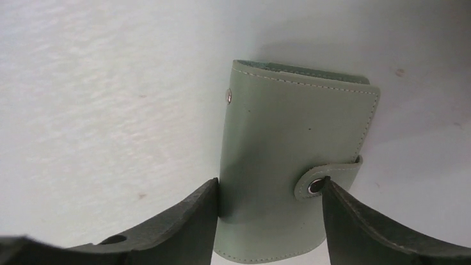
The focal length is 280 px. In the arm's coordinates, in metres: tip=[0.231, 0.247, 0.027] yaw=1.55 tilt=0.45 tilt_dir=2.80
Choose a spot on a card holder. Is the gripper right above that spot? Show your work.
Card holder: at (288, 141)
Where the gripper would land: (270, 184)
Error right in the image ≈ 0.007 m
Error up in the image ≈ 0.028 m
Image right, in the arm's axes = (cos(yaw), sin(yaw)) = (cos(1.55), sin(1.55)) = (0.021, 1.000)
Image up, in the arm's axes = (-sin(yaw), cos(yaw)) = (-1.000, 0.021)
Move = error right × image right + error up × image up = 0.007 × (0.021, 1.000) + 0.028 × (-1.000, 0.021) = (-0.028, 0.008) m
Target = tip + move = (0.231, 0.247) + (-0.028, 0.008) = (0.203, 0.255) m
Length of the move = √((-0.028)² + 0.008²) = 0.029 m
Lined up (within 0.02 m)? 0.029 ≥ 0.02, so no
